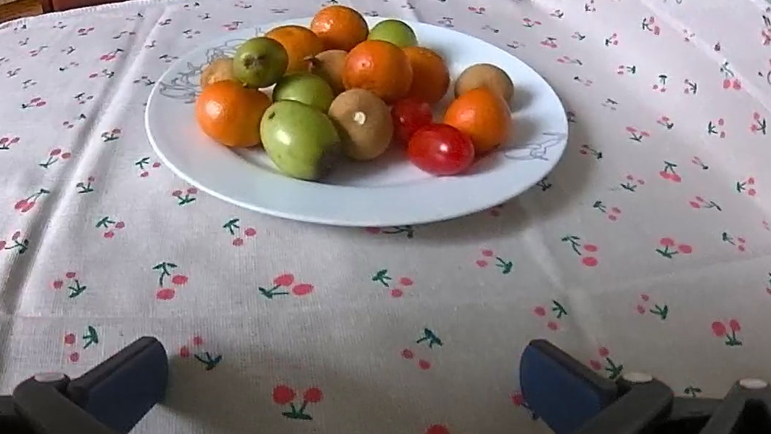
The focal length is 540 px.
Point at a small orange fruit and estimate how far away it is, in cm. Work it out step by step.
Location: (227, 108)
Edges: (220, 143), (240, 84)
Apparent size = sqrt((240 - 220)^2 + (143 - 84)^2) = 62 px
Physical size ≈ 2.6 cm
Depth = focal length * physical size / apparent size = 540 * 2.6 / 62 = 22.6 cm
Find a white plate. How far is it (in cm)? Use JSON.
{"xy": [380, 193], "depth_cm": 20.5}
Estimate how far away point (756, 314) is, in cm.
16.1
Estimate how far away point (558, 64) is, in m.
0.330
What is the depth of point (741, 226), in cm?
20.2
